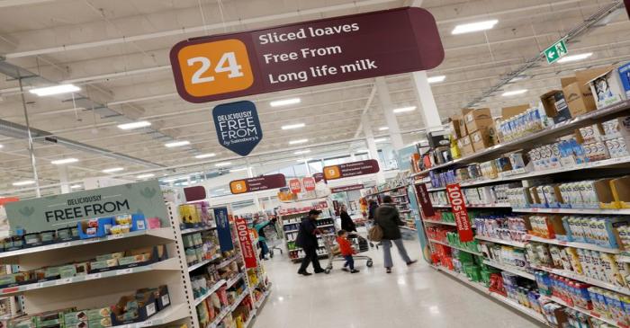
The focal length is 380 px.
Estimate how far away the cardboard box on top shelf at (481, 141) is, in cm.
465.6
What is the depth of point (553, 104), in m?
3.285
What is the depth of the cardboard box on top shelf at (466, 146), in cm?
512.1
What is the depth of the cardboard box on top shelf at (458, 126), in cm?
543.0
